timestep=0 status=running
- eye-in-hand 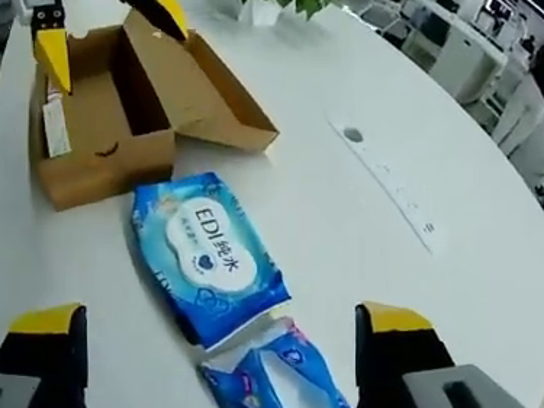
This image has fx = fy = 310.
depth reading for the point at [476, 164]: 25.1 inches
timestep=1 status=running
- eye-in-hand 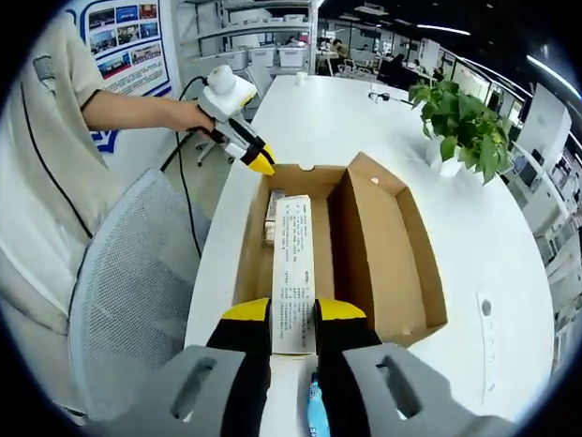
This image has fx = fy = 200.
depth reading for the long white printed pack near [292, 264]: 5.1 inches
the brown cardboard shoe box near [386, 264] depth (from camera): 9.9 inches
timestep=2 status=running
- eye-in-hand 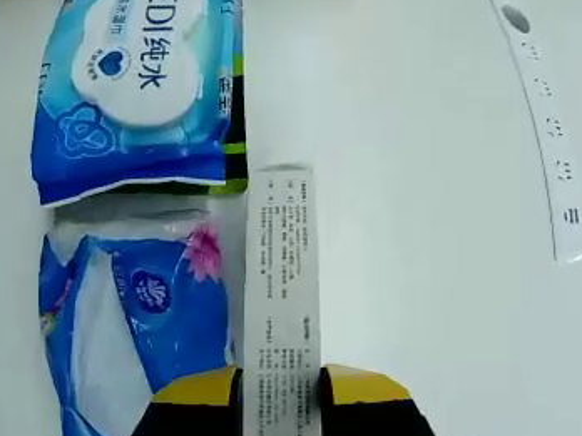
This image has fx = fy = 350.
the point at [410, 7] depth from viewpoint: 9.7 inches
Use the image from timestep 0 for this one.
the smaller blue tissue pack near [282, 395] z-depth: 8.6 inches
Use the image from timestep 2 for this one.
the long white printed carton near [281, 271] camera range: 5.2 inches
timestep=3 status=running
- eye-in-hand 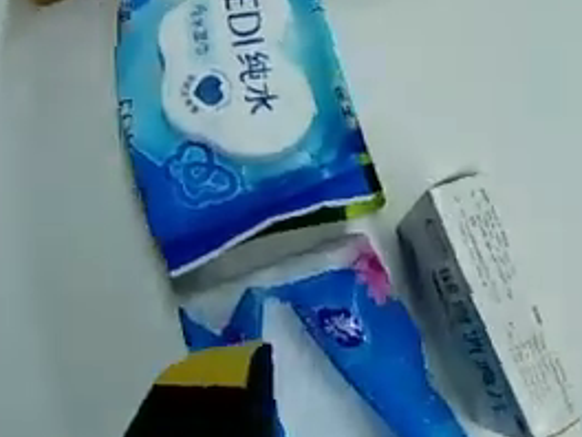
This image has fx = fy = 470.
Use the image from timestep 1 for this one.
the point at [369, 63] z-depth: 161.6 inches
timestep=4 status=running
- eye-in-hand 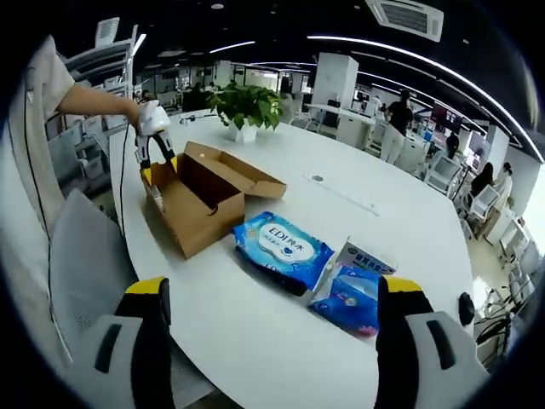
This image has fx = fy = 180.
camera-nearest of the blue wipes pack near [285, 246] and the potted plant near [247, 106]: the blue wipes pack
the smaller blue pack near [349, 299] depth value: 8.7 inches
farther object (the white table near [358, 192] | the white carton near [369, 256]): the white table
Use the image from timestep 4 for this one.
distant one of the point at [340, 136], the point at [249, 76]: the point at [249, 76]
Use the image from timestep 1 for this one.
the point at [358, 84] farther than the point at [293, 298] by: 39.8 inches
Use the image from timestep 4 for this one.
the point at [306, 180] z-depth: 23.6 inches
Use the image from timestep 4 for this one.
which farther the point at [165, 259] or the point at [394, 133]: the point at [394, 133]
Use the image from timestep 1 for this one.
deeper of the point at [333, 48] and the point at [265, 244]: the point at [333, 48]
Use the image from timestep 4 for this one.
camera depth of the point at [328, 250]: 12.3 inches
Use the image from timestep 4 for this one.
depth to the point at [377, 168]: 30.9 inches
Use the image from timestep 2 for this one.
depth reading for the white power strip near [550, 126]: 10.1 inches
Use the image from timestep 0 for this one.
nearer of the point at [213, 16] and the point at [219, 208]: the point at [219, 208]
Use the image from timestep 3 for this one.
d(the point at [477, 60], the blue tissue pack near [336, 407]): 8.6 inches
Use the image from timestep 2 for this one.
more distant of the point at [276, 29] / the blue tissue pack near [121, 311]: the point at [276, 29]
